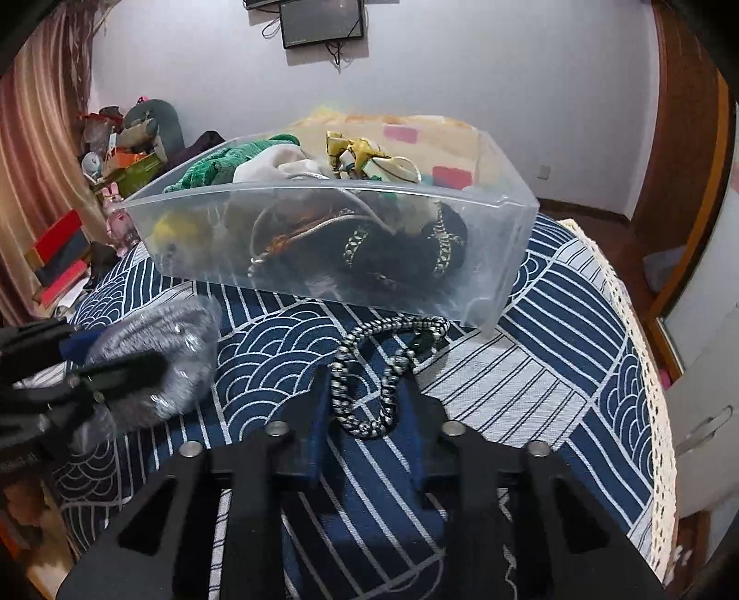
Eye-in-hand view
Is pixel (171,284) located more distant from the camera compared to pixel (563,206)? -> No
Report the depth value at pixel (257,197). In inches, please. -> Approx. 4.6 inches
What depth would a depth sensor at the camera report for pixel (403,360), in inches? -> Approx. 4.9 inches
How far into the scene is pixel (556,131), counting from the camera, in inches? -> Approx. 43.6 inches
Depth estimate for pixel (426,386), please. In inches, please. -> Approx. 4.8 inches
